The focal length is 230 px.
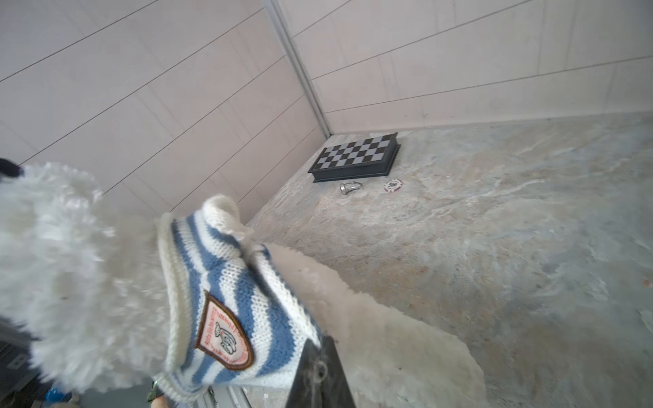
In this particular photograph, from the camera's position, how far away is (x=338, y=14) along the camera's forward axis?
2.020 ft

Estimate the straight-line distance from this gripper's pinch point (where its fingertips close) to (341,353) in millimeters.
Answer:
36

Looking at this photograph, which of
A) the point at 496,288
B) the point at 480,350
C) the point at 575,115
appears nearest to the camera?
the point at 480,350

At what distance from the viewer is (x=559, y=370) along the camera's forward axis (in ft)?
0.78

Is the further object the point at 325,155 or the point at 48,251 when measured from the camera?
the point at 325,155

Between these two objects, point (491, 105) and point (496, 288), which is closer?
point (496, 288)

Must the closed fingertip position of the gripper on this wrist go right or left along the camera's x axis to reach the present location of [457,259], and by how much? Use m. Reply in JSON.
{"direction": "right", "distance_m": 0.225}

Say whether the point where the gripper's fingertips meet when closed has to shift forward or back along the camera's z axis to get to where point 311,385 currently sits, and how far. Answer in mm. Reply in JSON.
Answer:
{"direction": "back", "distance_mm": 27}

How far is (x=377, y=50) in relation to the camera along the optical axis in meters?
0.62

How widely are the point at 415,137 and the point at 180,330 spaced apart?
0.67 meters

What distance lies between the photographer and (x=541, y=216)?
1.122 ft

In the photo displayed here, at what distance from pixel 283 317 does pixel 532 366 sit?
12.21 inches

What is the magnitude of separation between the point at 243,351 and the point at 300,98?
2.949ft

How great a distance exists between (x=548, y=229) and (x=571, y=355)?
162 mm

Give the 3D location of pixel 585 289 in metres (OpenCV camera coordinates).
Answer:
(0.319, 0.075, 0.268)

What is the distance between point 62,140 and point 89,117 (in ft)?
0.24

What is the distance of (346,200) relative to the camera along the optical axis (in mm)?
590

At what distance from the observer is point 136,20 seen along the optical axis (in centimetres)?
56.3

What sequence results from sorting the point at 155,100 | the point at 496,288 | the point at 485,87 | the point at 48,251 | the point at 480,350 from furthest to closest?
1. the point at 155,100
2. the point at 485,87
3. the point at 496,288
4. the point at 480,350
5. the point at 48,251

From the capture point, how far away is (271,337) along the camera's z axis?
102 mm

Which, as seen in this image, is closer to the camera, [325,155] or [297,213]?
[297,213]

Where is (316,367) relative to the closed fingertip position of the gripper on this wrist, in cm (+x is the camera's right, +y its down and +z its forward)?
(0.2, -0.5, -2.0)

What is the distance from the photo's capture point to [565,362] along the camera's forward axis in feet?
0.78

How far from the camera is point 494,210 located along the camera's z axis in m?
0.38

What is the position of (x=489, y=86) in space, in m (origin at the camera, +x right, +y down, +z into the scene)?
(0.389, -0.278, 0.507)

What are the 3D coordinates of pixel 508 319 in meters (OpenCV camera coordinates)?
(0.241, 0.114, 0.282)

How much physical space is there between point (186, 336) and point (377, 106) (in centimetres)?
77.6
